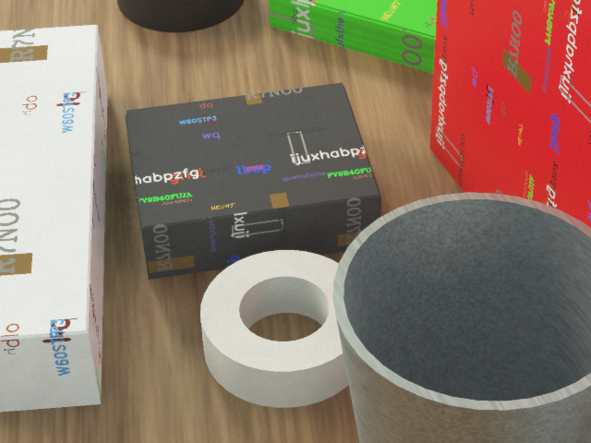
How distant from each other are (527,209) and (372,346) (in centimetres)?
6.3

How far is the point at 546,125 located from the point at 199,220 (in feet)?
0.431

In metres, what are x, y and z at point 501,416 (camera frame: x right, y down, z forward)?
(0.053, 0.050, 0.376)

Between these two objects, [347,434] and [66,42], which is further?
[66,42]

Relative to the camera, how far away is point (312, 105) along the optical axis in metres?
0.588

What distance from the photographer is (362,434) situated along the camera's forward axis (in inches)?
16.71

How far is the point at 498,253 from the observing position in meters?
0.443

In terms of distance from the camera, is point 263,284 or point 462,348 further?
point 263,284

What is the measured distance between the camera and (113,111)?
0.633m

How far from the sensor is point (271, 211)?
0.544 metres

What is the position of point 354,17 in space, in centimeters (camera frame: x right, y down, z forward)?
(2.6, -9.0, 64.9)

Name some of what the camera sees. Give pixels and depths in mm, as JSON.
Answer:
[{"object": "box", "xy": [249, 178], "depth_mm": 556}]

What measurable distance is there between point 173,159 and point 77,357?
0.104 metres

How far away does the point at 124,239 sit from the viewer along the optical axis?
0.574 metres

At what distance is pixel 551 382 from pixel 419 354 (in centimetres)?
4.2

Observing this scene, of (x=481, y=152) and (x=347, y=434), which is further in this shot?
(x=481, y=152)

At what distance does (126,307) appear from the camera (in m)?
0.546

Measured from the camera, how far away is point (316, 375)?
0.500 meters
